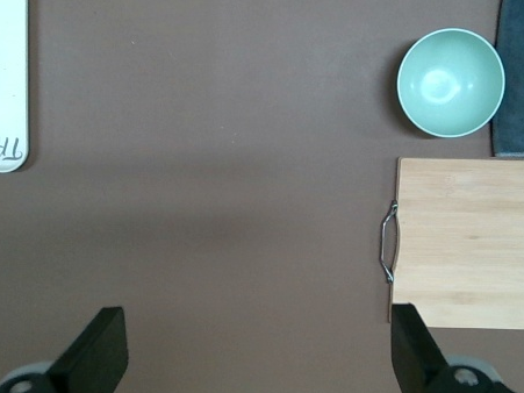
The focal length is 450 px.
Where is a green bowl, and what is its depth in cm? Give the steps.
Pixel: (451, 73)
Edges: (451, 28), (451, 136)
Size in pixels = 136 - 28 = 108 px
Real size ≈ 13.5 cm
Distance from the camera = focal length * real size / size in pixels = 450 * 13.5 / 108 = 56.2 cm
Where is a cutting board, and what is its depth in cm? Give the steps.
Pixel: (481, 250)
Edges: (510, 328), (518, 159)
Size in pixels = sqrt((518 - 510)^2 + (328 - 159)^2) = 169 px
Real size ≈ 23.6 cm
Distance from the camera = focal length * real size / size in pixels = 450 * 23.6 / 169 = 62.8 cm
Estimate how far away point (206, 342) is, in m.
0.638
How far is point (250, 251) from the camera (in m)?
0.625
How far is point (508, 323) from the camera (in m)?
0.623
